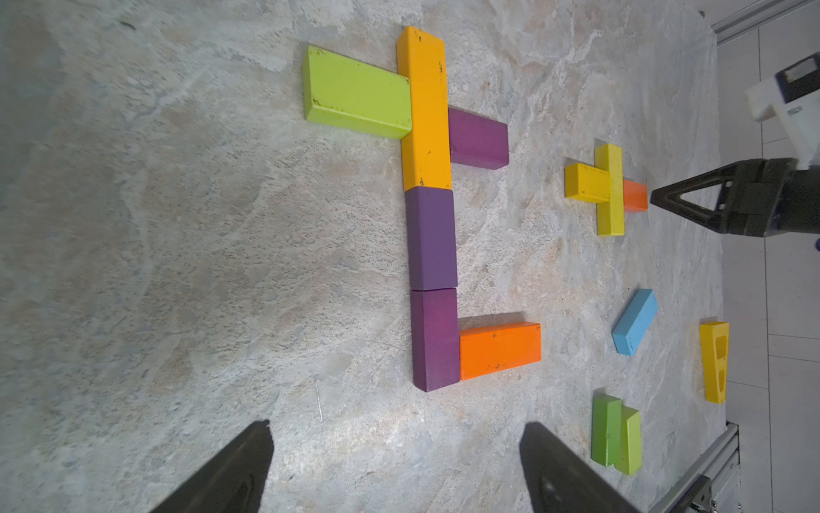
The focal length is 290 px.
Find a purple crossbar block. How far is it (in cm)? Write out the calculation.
Position in the image: (431, 210)
Endpoints: (407, 239), (455, 236)
Size in pixels = sqrt((455 - 407)**2 + (239 - 236)**2) = 48 px
True size ~ 3.1 cm
Distance = focal length * true size / size in pixels = 290 * 3.1 / 48 = 18.7 cm
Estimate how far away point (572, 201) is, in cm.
28.0
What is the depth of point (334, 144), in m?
0.160
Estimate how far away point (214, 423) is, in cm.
12.9
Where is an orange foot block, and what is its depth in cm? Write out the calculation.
Position in the image: (496, 348)
Endpoints: (497, 326), (502, 370)
Size in pixels = sqrt((502 - 497)**2 + (370 - 326)**2) = 44 px
True size ~ 3.0 cm
Distance = focal length * true size / size in pixels = 290 * 3.0 / 44 = 19.8 cm
